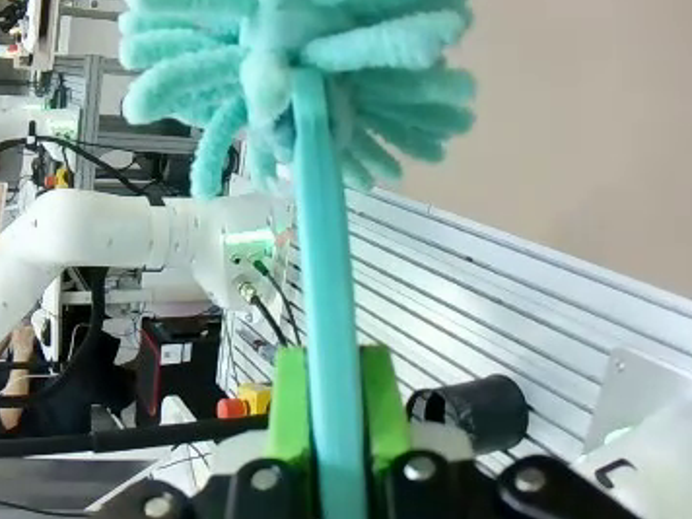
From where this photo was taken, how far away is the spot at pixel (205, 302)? approximately 272.5cm
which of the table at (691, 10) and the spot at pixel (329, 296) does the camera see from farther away the table at (691, 10)
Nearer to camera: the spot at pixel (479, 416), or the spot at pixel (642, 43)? the spot at pixel (642, 43)
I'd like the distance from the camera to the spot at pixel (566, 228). approximately 47.0cm
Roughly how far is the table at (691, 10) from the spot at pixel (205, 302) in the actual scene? approximately 249.5cm
